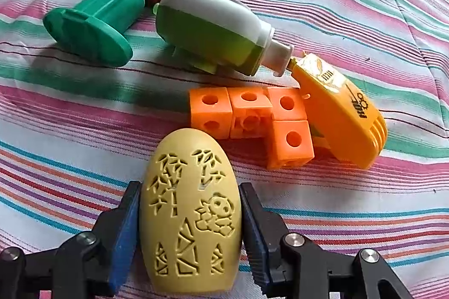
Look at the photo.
From the image, the width of the yellow egg-shaped shell located at (191, 212) is estimated at four centimetres.
